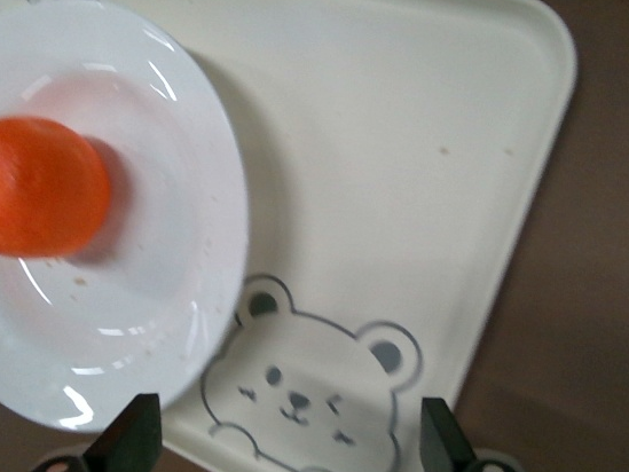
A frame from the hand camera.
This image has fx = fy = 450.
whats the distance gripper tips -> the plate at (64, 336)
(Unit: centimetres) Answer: roughly 18.1 cm
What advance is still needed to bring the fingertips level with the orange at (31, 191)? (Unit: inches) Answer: About 2.3 in.
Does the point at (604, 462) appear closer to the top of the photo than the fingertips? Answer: No.
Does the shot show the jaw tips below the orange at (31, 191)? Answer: Yes.
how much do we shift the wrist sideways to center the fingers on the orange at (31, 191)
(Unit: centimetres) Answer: For the orange at (31, 191): 12.8 cm to the left.
